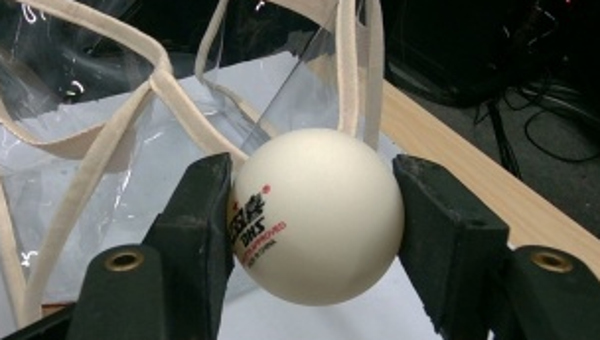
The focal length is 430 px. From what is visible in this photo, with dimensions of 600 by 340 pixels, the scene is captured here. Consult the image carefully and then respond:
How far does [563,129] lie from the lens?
1568 millimetres

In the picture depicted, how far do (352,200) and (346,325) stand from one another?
23.4cm

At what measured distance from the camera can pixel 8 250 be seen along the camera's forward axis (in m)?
0.301

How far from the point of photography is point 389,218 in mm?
90

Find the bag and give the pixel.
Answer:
(115, 95)

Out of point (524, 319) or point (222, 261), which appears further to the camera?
point (222, 261)

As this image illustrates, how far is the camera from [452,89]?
1.603m

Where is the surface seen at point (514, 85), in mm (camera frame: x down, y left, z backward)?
(-329, -836, -1712)

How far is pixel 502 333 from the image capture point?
0.235 feet

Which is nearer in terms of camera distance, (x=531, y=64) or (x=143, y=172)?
(x=143, y=172)

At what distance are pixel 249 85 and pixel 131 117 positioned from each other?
31.9 cm

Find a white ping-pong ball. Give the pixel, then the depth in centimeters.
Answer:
(314,216), 8.4 centimeters

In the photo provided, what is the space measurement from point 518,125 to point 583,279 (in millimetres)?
1678

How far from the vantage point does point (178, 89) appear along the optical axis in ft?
0.540

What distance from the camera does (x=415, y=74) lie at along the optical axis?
65.04 inches

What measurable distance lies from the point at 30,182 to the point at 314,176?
0.358 meters

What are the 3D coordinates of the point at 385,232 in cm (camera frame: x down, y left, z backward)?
(1.3, -1.7, -8.9)

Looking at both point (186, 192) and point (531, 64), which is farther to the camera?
point (531, 64)

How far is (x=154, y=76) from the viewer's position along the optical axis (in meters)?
0.171
